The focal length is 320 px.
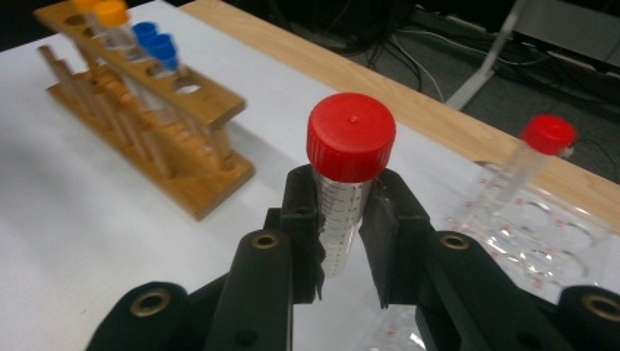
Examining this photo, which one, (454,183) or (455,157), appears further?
(455,157)

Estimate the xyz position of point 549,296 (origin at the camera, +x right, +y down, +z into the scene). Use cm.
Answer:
(12.6, 6.4, 16.6)

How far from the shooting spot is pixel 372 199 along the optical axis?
0.087 meters

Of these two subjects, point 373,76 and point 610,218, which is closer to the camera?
point 610,218

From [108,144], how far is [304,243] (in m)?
0.298

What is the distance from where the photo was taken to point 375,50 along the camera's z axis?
1640 mm

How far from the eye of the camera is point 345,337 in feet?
0.694

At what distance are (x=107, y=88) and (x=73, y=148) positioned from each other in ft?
0.255

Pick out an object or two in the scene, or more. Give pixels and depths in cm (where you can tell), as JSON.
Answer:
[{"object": "wooden rack", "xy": [167, 119], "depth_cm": 30.5}, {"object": "clear plastic rack", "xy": [528, 236]}, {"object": "clear red-capped tube", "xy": [348, 139]}]

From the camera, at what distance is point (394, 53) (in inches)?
64.98

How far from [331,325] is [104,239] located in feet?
0.606

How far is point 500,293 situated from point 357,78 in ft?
1.358

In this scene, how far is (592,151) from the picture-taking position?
1.252m

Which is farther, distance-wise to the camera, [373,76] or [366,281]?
[373,76]

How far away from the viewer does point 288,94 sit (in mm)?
374

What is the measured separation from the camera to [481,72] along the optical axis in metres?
1.480

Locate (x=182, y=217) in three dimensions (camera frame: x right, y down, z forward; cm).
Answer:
(-10.5, 3.5, 26.2)

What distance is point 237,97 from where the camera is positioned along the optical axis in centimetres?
23.0
